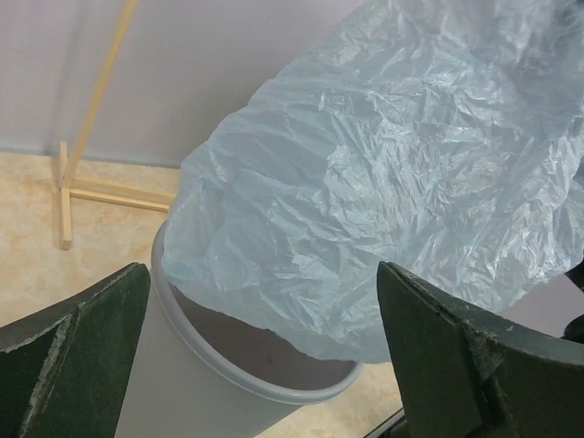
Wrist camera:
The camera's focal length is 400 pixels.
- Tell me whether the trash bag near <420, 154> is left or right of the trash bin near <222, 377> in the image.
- Right.
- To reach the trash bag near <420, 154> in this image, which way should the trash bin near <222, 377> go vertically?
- Up.
